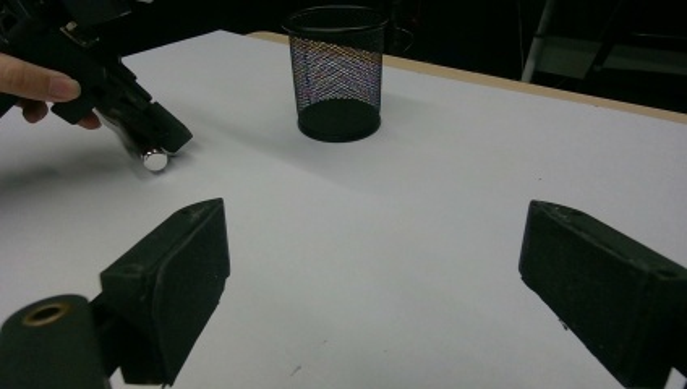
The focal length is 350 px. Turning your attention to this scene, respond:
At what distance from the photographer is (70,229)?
9.61 inches

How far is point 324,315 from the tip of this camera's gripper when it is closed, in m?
0.10

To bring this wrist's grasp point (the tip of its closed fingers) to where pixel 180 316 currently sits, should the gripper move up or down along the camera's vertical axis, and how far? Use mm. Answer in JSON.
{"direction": "down", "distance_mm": 18}

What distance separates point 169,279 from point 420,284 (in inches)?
6.34

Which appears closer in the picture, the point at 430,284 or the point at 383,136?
the point at 430,284

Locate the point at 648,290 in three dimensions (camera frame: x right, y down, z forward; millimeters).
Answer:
(53, 17, 61)

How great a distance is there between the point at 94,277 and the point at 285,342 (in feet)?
0.42

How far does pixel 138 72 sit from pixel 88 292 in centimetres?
38.0

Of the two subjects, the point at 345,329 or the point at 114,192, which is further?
the point at 114,192

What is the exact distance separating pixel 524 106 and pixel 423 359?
31.0cm

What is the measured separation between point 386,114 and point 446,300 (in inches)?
8.84

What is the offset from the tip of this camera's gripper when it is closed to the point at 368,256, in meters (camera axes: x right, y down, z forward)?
(0.007, 0.033, 0.107)

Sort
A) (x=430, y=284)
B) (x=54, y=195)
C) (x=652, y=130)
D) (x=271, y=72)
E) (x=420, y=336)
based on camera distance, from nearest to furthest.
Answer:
(x=420, y=336) → (x=430, y=284) → (x=54, y=195) → (x=652, y=130) → (x=271, y=72)

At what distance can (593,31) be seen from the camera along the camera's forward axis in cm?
128.0

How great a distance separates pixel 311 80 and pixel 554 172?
21.2 cm

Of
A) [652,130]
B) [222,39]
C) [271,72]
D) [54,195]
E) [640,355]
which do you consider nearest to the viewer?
[640,355]

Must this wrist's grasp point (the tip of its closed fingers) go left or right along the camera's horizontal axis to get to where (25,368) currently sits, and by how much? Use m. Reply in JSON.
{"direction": "left", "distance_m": 0.051}

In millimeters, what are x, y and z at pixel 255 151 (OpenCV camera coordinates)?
(-79, -38, 317)

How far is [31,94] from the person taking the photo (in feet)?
0.73

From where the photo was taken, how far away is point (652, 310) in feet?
0.20

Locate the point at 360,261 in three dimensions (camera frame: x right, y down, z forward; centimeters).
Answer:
(1.1, 4.2, 21.7)

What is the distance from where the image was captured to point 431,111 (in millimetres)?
371

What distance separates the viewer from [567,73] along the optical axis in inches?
55.90

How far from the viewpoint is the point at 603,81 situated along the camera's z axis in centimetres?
93.5

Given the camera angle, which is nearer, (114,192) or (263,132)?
(114,192)

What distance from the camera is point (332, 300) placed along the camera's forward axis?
195mm

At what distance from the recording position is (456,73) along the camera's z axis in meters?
0.51
